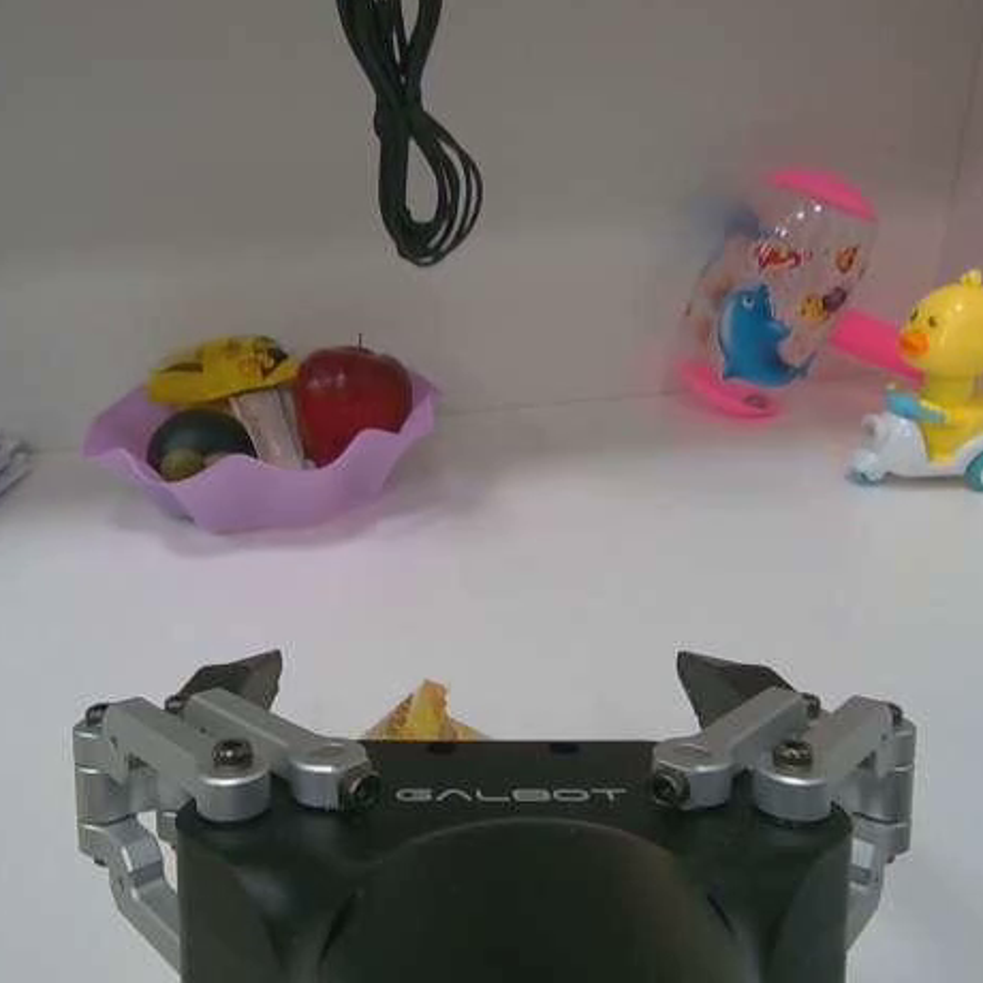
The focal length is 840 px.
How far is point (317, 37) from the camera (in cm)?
54.6
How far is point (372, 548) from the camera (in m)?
0.46
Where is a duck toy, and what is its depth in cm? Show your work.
Position in the image: (932, 432)
Opposite edges: (931, 474), (942, 287)
Apparent span = √((942 − 931)² + (474 − 287)²) = 187 px
Physical span ≈ 10.8 cm
Depth = focal length × physical span / apparent span = 840 × 10.8 / 187 = 48.5 cm
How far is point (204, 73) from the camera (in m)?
0.55
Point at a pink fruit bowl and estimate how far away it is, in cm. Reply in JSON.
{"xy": [244, 492], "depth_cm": 44.9}
